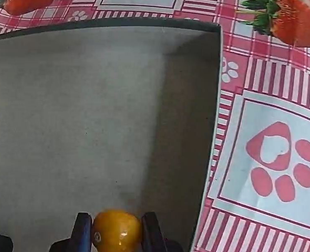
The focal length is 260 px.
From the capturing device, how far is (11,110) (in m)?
0.184

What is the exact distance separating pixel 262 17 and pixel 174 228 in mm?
154

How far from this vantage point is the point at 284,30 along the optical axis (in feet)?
0.509

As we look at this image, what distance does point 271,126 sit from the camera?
0.141m

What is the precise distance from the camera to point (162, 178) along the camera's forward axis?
144 mm

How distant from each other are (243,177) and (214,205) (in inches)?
0.90

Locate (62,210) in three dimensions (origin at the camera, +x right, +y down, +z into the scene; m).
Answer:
(-0.059, 0.054, 0.151)

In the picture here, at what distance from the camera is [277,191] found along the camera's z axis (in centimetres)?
13.1

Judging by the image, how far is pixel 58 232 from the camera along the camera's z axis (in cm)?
14.8

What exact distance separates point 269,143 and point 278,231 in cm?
5.0

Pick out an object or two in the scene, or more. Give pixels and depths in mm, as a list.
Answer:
- yellow-orange round fruit (117, 233): 102 mm
- tablecloth (279, 143): 137 mm

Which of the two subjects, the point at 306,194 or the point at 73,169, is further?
the point at 73,169

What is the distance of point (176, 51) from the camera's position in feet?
0.508

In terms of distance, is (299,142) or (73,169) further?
(73,169)

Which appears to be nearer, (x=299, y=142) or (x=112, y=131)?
(x=299, y=142)

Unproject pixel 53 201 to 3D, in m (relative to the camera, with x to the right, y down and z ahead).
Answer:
(-0.067, 0.049, 0.154)

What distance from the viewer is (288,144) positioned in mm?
136
